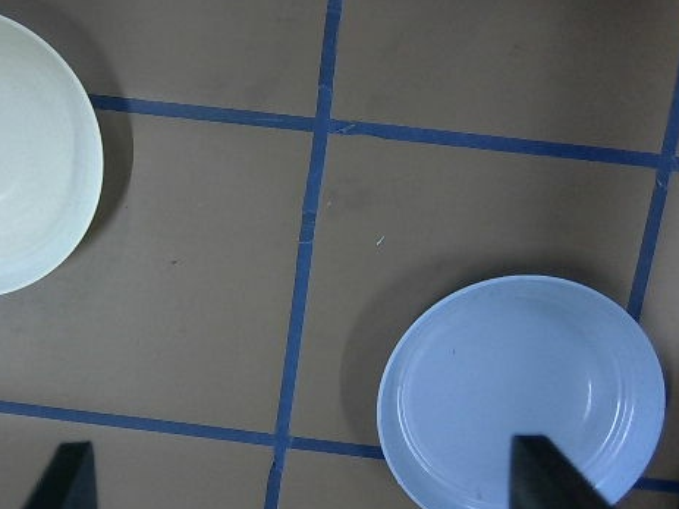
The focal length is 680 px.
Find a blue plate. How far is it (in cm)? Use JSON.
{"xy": [511, 355], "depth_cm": 49.5}
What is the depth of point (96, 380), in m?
0.52
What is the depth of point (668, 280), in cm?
48.3
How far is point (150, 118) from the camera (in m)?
0.48
